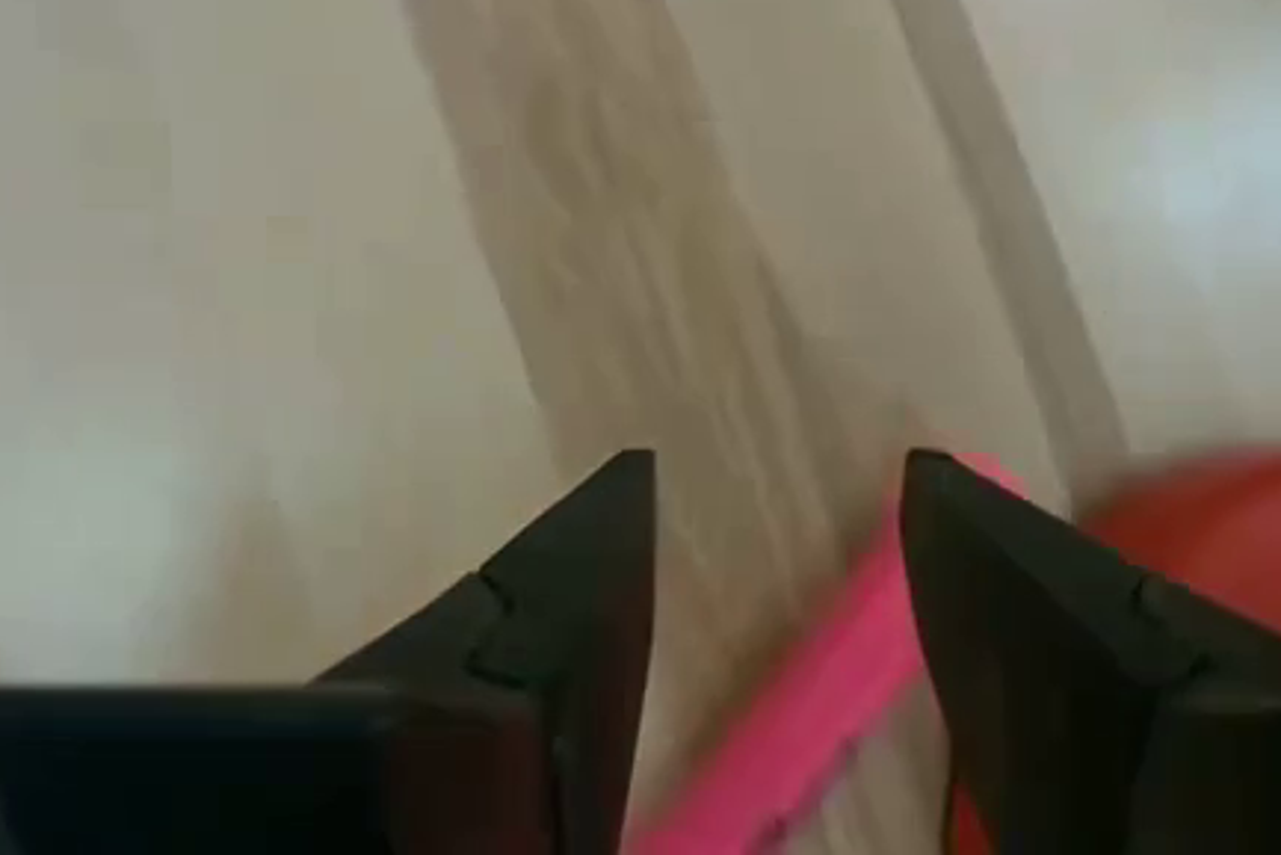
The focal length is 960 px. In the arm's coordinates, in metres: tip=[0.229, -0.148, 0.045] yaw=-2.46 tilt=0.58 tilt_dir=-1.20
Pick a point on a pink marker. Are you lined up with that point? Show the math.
Pink marker: pixel (832, 690)
Spot straight below the gripper: (689, 509)
Error right in the picture ≈ 0.023 m
Error up in the picture ≈ -0.030 m
Picture right, in the arm's axes = (cos(yaw), sin(yaw)) = (cos(-2.46), sin(-2.46)) = (-0.777, -0.630)
Picture up, in the arm's axes = (-sin(yaw), cos(yaw)) = (0.630, -0.777)
Move = error right * picture right + error up * picture up = 0.023 * (-0.777, -0.630) + (-0.030) * (0.630, -0.777) = (-0.037, 0.009) m
Target = tip + move = (0.229, -0.148) + (-0.037, 0.009) = (0.192, -0.139) m
Distance to move = sqrt((-0.037)^2 + 0.009^2) = 0.038 m
Lined up (within 0.02 m)? 0.038 >= 0.02, so no
